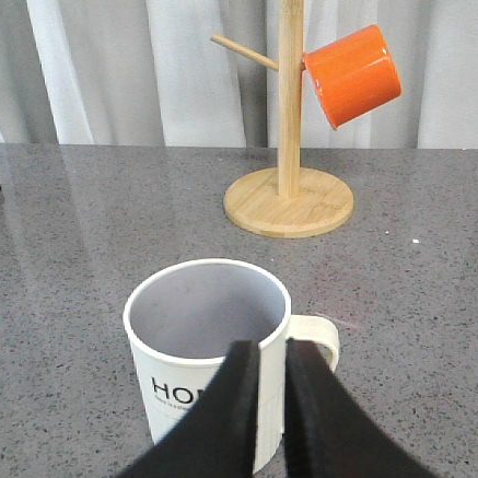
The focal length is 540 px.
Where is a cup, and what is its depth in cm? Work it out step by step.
Location: (184, 316)
Edges: (154, 442), (272, 275)
Apparent span = sqrt((272 - 154)^2 + (442 - 275)^2) = 204 px
Real span ≈ 11.0 cm
Depth = focal length * real span / apparent span = 540 * 11.0 / 204 = 29.1 cm
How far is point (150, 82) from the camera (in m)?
0.661
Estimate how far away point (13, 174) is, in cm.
61.2
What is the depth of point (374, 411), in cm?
33.5
